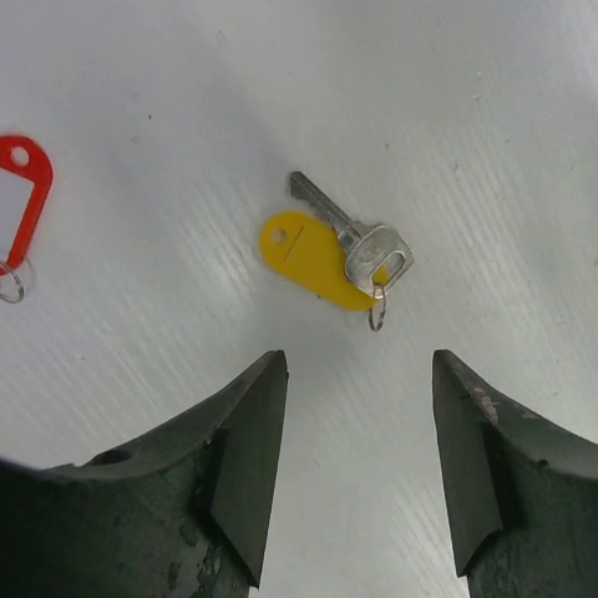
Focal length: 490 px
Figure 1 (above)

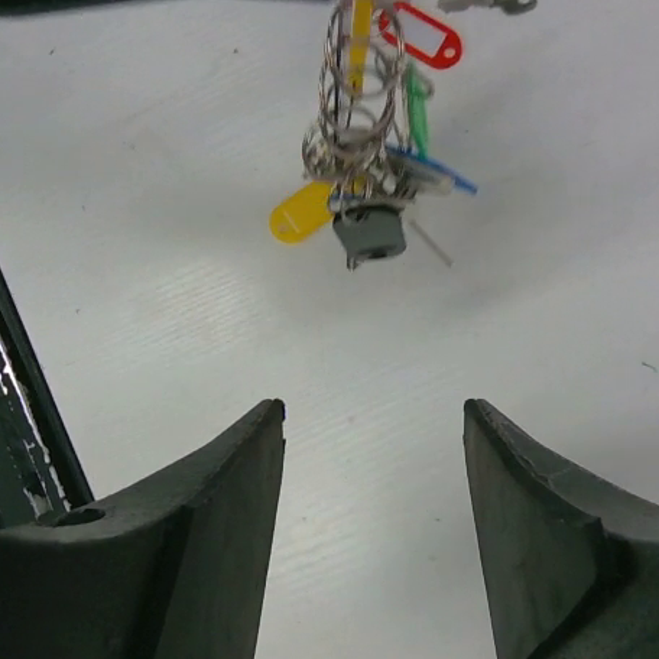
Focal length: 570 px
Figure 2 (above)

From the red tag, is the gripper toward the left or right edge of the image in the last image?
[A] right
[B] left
B
